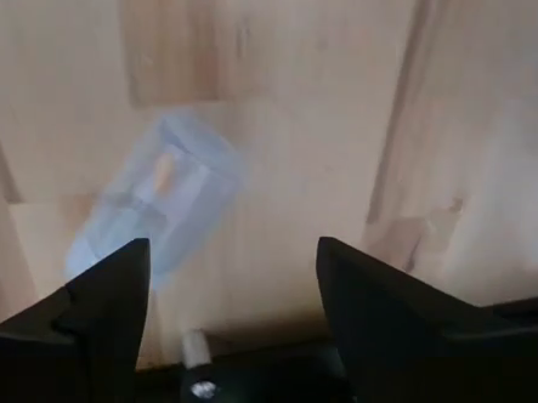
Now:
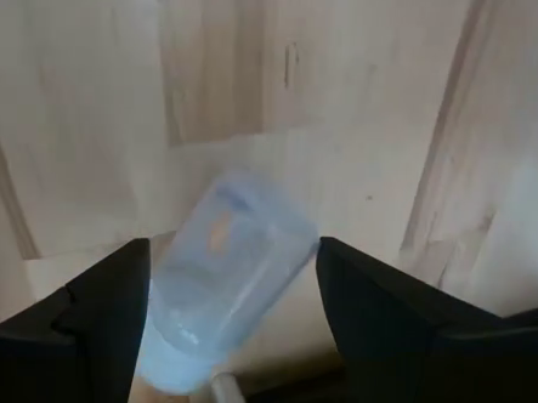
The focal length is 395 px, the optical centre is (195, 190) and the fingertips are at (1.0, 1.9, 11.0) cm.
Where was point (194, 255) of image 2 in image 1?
[150, 200]
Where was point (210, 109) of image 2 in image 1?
[168, 75]
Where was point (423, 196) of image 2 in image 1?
[386, 170]
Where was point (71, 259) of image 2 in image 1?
[49, 205]
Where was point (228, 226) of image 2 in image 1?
[186, 179]
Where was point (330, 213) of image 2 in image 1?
[290, 181]
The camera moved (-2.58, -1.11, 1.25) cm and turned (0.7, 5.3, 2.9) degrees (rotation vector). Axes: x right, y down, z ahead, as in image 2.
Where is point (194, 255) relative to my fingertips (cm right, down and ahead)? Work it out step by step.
Same point in image 1: (150, 200)
Lens distortion: small
Corrected for the turn = (150, 200) rotated by (-0.7, -5.3, -2.9) degrees = (113, 208)
Disparity in x = 113 − 194 = -81 px
Pixels from centre = 113 − 195 = -82 px
Depth = (focal length × move right − pixels from centre × move ahead) / disparity = (395 × (-2.58) − (-82) × 1.25) / (-81) = (-1019.1 − (-102.5)) / (-81) = -916.6 / (-81) = 11.3 cm
Right of the camera = (x − centre x) × depth / focal length = (194 − 195) × 11.3 / 395 = 0.0 cm
Down from the camera = (y − centre y) × depth / focal length = (255 − 190) × 11.3 / 395 = 1.9 cm
From the fingertips = (right, down, depth) − fingertips = (0.0, 1.9, 11.3) − (1.0, 1.9, 11.0) = (-1.0, 0.0, 0.3) cm
Would the fingertips close on that exact spot? yes
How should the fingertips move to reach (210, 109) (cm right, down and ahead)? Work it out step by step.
Same point in image 1: (168, 75)
Lens distortion: small
Corrected for the turn = (168, 75) rotated by (-0.7, -5.3, -2.9) degrees = (125, 81)
Disparity in x = 125 − 210 = -85 px
Pixels from centre = 125 − 195 = -70 px
Depth = (focal length × move right − pixels from centre × move ahead) / disparity = (395 × (-2.58) − (-70) × 1.25) / (-85) = (-1019.1 − (-87.5)) / (-85) = -931.6 / (-85) = 11.0 cm
Right of the camera = (x − centre x) × depth / focal length = (210 − 195) × 11.0 / 395 = 0.4 cm
Down from the camera = (y − centre y) × depth / focal length = (109 − 190) × 11.0 / 395 = -2.3 cm
From the fingertips = (right, down, depth) − fingertips = (0.4, -2.3, 11.0) − (1.0, 1.9, 11.0) = (-0.6, -4.2, 0.0) cm
Would the fingertips close on that exact spot? no
